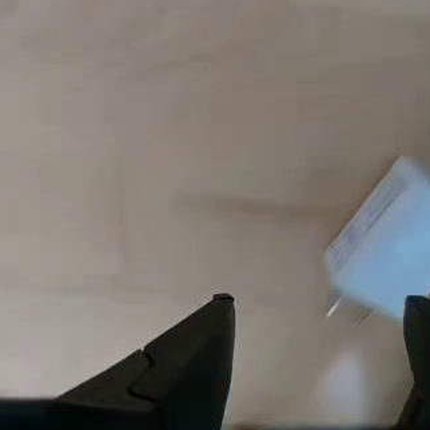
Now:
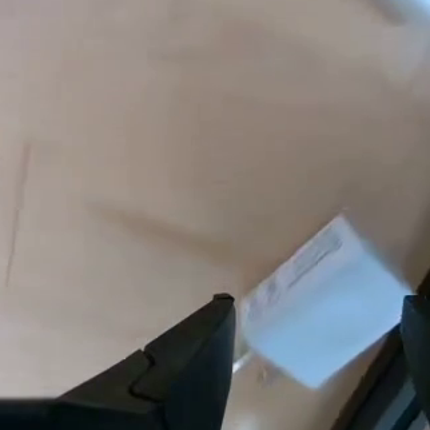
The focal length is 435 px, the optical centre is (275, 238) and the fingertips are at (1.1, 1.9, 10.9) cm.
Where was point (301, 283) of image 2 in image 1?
[376, 228]
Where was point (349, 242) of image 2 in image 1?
[415, 181]
